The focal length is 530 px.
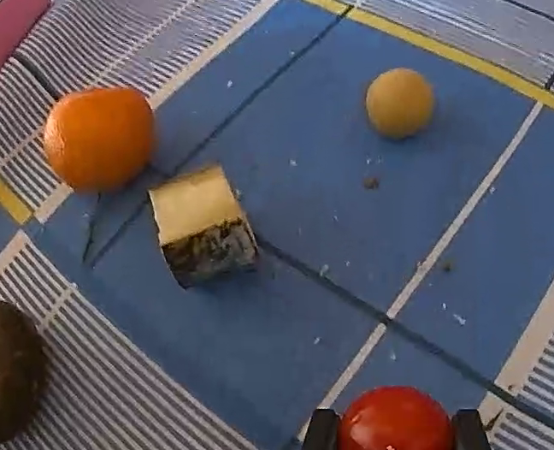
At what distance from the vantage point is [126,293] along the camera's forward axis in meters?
0.171

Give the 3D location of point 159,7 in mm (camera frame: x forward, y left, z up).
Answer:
(255, 65, 113)

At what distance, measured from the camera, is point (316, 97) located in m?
0.200

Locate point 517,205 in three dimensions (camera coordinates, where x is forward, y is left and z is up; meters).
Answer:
(0.159, -0.078, 0.007)

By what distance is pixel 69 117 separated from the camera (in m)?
0.171

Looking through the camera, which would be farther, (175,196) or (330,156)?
(330,156)

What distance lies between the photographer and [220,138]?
0.198 m

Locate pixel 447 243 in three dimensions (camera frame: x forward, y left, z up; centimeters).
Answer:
(15.8, -5.3, -0.5)

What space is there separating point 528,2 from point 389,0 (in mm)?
65

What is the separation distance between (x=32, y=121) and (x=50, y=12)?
0.076m

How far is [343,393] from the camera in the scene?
14.0 centimetres

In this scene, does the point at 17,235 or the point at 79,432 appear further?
the point at 17,235

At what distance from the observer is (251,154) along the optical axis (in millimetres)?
191

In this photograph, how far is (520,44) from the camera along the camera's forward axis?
195mm

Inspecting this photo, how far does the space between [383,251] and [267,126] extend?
6.9cm

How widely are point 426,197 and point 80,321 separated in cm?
12.3

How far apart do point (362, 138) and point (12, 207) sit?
145 mm

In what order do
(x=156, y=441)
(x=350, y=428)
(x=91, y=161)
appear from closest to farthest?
1. (x=350, y=428)
2. (x=156, y=441)
3. (x=91, y=161)

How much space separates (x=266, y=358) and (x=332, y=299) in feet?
0.088

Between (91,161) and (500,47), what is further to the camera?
(500,47)

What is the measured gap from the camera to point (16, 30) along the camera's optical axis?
259 millimetres

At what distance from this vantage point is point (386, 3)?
0.221m

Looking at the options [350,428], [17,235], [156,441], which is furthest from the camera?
[17,235]
